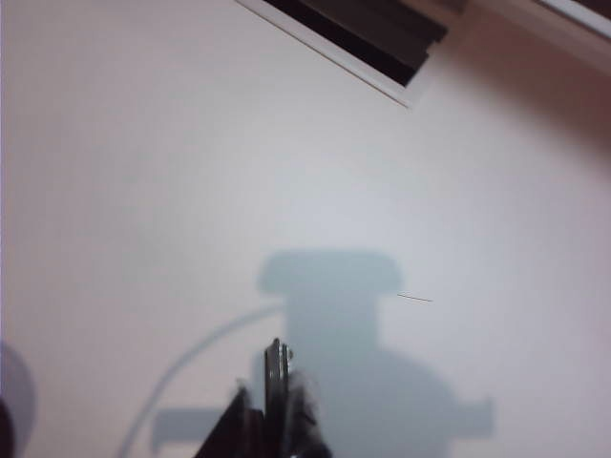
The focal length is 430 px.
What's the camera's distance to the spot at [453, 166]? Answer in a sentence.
I'd estimate 12.4 inches.

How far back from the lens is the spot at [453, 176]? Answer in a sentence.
That's 12.3 inches.

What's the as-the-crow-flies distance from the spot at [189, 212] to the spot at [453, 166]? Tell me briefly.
Best guess: 7.5 inches.

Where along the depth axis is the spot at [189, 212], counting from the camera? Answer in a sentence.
The camera is 11.5 inches from the spot at [189, 212].

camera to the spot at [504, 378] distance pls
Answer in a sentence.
The spot at [504, 378] sits about 10.6 inches away.

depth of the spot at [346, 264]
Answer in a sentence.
It's 11.3 inches away.

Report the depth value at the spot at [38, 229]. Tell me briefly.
Roughly 11.2 inches from the viewpoint.

